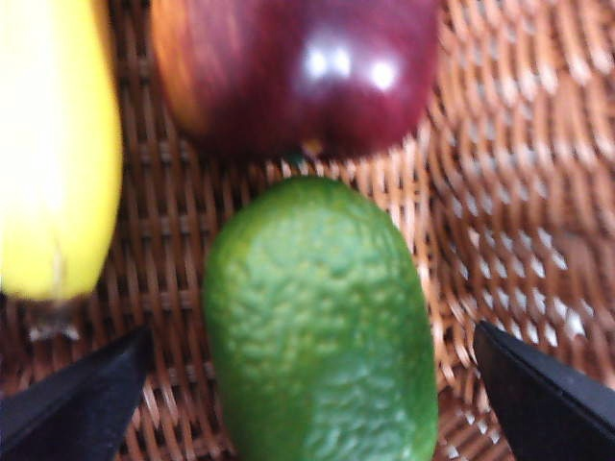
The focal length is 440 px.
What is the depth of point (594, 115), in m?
0.109
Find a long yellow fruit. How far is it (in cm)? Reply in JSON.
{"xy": [54, 144], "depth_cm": 8.9}
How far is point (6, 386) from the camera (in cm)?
11.3
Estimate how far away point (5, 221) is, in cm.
9.0
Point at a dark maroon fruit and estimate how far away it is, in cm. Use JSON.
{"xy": [297, 71], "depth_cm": 8.3}
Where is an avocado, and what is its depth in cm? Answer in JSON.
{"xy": [323, 327], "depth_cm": 8.9}
